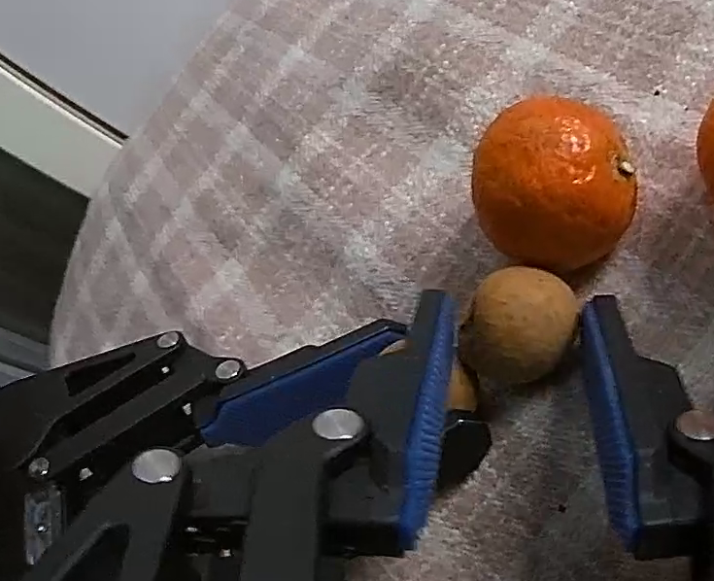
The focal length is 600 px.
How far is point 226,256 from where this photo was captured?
21.9 centimetres

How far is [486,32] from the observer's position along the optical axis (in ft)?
0.567

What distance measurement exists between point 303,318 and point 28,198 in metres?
0.341

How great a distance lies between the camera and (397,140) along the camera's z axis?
182 millimetres

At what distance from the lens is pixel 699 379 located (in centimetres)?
10.9

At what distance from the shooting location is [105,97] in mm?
327

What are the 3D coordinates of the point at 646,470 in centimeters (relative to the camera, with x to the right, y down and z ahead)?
(3.8, 2.7, 7.3)

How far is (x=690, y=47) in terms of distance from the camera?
5.04 inches

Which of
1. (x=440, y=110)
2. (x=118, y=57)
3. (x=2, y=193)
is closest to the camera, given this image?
(x=440, y=110)

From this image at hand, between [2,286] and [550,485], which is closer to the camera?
[550,485]

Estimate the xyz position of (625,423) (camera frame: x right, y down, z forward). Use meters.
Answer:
(0.038, 0.021, 0.081)

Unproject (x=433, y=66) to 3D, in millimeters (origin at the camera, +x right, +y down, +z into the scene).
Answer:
(23, -72, 181)

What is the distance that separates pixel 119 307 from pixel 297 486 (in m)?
0.215

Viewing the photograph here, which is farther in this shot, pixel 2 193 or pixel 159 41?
pixel 2 193

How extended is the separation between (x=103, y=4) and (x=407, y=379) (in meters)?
0.302

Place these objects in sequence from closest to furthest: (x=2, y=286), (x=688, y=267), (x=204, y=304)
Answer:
(x=688, y=267), (x=204, y=304), (x=2, y=286)

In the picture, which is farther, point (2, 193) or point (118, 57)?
point (2, 193)

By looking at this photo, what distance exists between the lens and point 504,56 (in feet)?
0.544

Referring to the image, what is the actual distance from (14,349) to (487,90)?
1.625 ft

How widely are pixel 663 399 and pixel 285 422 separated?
0.311 feet

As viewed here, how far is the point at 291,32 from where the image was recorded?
0.242 m

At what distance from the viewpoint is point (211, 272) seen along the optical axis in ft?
0.731
